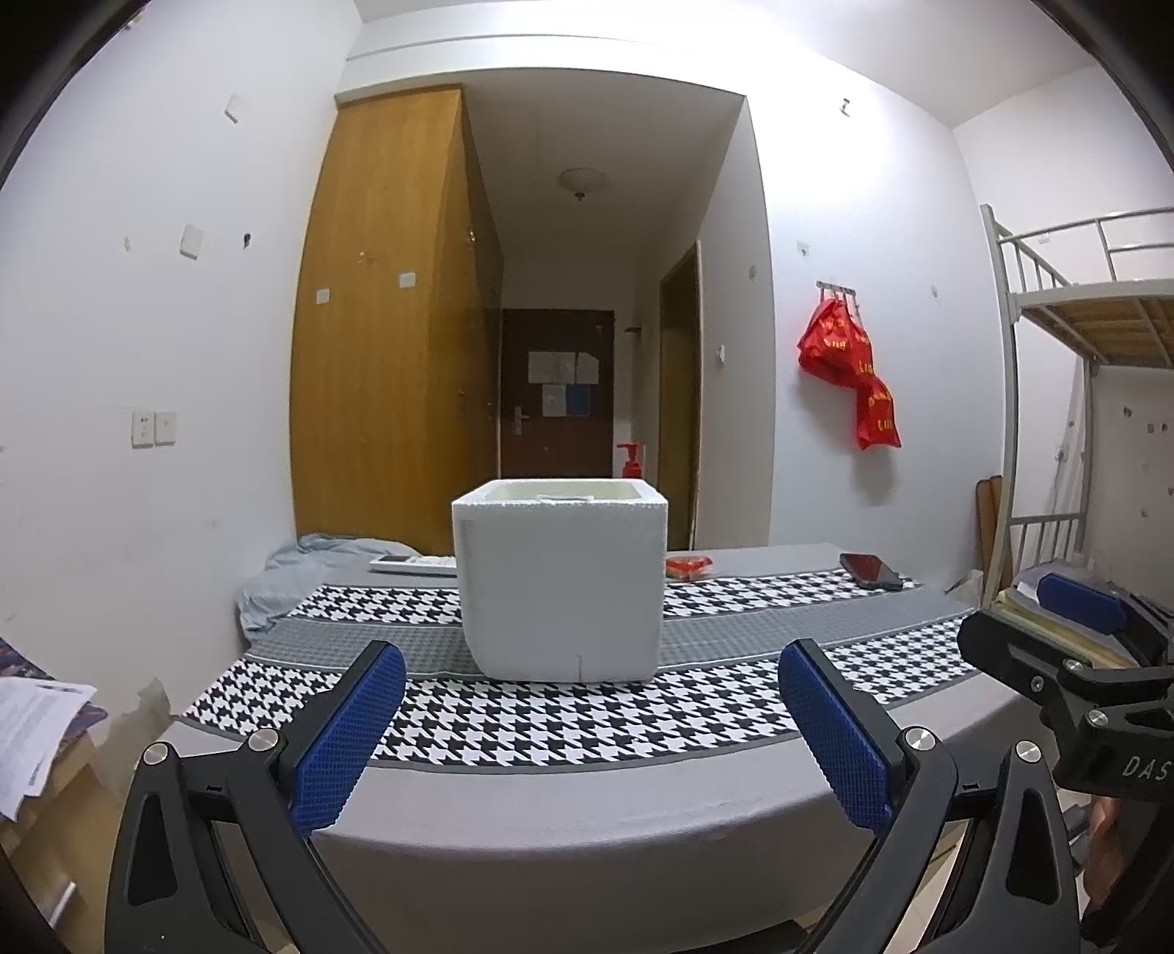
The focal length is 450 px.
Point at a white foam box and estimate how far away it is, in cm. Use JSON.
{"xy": [560, 564], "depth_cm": 35.7}
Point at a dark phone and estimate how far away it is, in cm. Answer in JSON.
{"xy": [866, 568], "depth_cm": 64.0}
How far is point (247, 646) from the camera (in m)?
1.122
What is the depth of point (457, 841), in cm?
19.9
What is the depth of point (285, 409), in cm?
141.0
